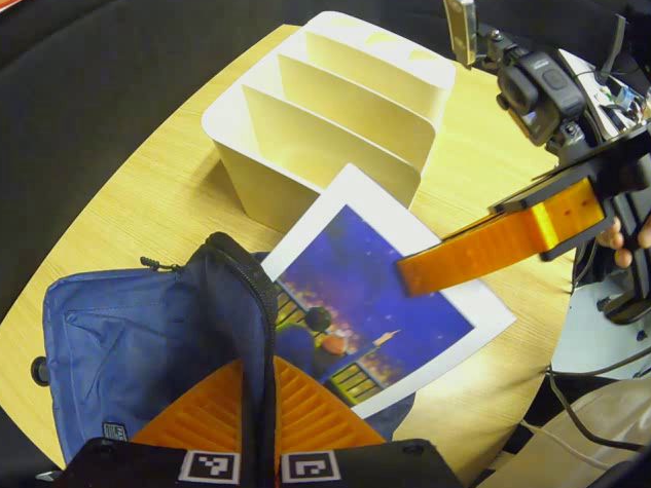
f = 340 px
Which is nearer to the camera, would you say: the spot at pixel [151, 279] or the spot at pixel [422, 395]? The spot at pixel [151, 279].
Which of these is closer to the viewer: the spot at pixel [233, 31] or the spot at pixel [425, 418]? The spot at pixel [425, 418].
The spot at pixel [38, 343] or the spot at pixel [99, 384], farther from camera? The spot at pixel [38, 343].
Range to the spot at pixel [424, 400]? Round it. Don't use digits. Thirty-eight centimetres.
